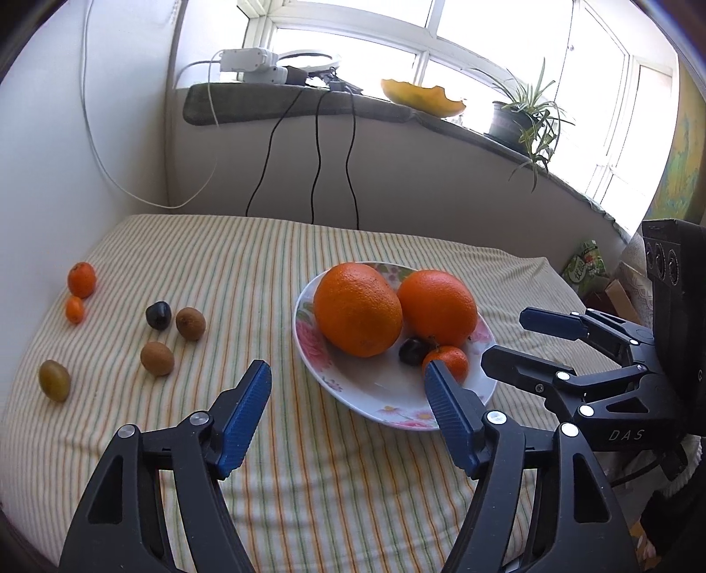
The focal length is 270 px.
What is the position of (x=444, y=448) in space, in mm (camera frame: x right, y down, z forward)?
(72, 117, 170)

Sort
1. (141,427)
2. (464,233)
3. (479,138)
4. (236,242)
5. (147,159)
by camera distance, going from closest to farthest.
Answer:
(141,427)
(236,242)
(147,159)
(479,138)
(464,233)

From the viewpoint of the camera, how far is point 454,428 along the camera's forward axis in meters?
0.074

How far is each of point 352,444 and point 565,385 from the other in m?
0.136

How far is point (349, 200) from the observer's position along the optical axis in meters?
0.517

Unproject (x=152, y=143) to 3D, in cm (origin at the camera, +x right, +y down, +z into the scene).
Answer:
(-35.6, -27.2, 34.0)

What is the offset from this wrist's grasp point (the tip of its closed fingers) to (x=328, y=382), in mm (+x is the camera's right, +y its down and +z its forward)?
(-12, 22, 33)

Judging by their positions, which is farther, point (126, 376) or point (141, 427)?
point (126, 376)

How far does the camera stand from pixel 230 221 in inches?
13.39

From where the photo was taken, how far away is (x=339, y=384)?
171 mm

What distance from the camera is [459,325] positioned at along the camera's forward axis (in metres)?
0.205

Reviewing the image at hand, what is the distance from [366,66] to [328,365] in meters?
1.274

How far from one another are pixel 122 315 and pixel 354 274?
0.731ft

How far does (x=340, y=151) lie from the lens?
44.0 cm

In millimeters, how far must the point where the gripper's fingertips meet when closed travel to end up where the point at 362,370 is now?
79

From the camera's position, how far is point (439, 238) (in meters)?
0.600

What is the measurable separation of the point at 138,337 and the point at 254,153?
37.5 cm

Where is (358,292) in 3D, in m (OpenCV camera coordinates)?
(0.006, 0.000, 0.178)

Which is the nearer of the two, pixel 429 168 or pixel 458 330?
pixel 458 330

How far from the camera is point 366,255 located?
34.3 cm

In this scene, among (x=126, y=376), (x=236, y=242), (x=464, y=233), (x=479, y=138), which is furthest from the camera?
(x=464, y=233)

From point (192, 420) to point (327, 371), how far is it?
11.5cm

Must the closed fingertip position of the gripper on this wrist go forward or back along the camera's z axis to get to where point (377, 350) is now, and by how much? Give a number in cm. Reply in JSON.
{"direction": "forward", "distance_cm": 5.6}

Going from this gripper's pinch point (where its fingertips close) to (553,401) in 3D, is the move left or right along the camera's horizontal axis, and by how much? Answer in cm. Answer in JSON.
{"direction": "right", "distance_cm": 9.5}

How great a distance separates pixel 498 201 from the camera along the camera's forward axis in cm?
54.9

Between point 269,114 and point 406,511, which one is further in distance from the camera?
point 269,114

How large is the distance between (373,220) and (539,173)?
1.488 ft
